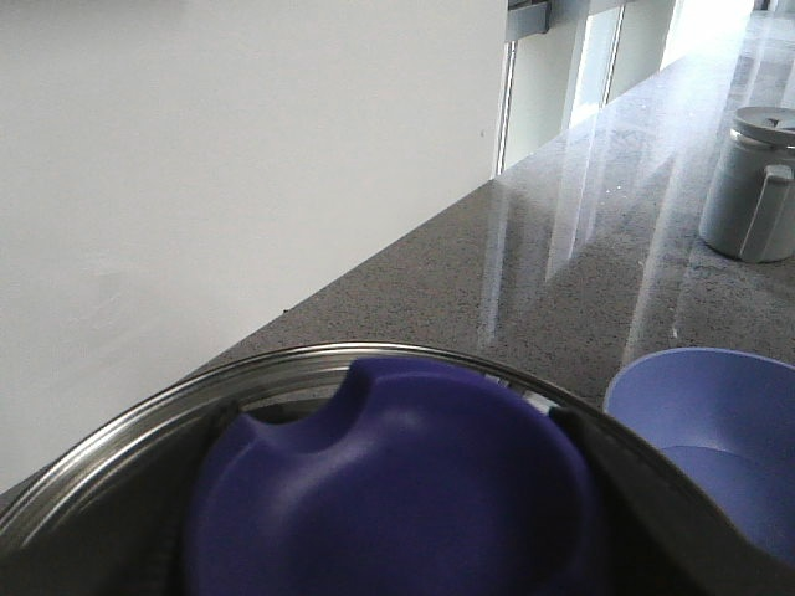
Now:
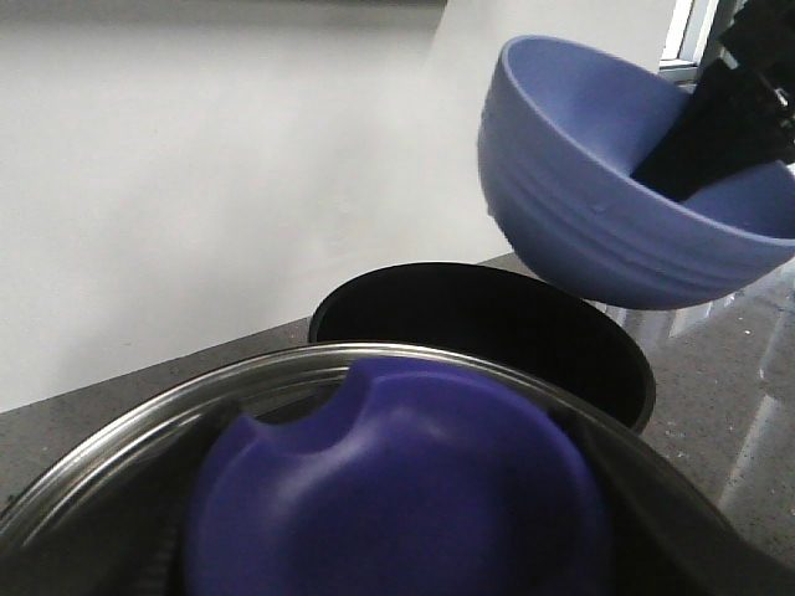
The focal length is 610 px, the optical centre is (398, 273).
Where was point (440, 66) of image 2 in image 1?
[211, 19]
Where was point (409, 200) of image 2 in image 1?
[212, 227]
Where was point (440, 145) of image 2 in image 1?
[242, 139]
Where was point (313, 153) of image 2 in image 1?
[8, 197]
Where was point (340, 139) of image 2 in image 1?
[58, 164]
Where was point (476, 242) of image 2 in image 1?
[326, 255]
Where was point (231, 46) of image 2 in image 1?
out of view
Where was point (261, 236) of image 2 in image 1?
out of view
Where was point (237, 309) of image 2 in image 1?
out of view
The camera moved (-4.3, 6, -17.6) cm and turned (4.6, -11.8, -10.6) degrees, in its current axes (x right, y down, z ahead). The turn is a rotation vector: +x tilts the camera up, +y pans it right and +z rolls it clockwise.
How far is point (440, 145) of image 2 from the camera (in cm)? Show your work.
In image 1: (242, 139)
Lens distortion: small
Corrected for the turn = (242, 139) rotated by (-4.6, 11.8, 10.6) degrees = (393, 178)
Disparity in x = 393 - 440 = -47 px
Pixels from centre = 393 - 398 = -5 px
Depth = (focal length * move right - pixels from centre * move ahead) / disparity = (610 * (-4.3) - (-5) * (-17.6)) / (-47) = (-2623 - 88) / (-47) = -2711 / (-47) = 57.7 cm
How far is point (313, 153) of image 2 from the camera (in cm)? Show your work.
In image 1: (8, 197)
Lens distortion: small
Corrected for the turn = (8, 197) rotated by (-4.6, 11.8, 10.6) degrees = (182, 199)
Disparity in x = 182 - 313 = -131 px
Pixels from centre = 182 - 398 = -216 px
Depth = (focal length * move right - pixels from centre * move ahead) / disparity = (610 * (-4.3) - (-216) * (-17.6)) / (-131) = (-2623 - 3801.6) / (-131) = -6424.6 / (-131) = 49.0 cm
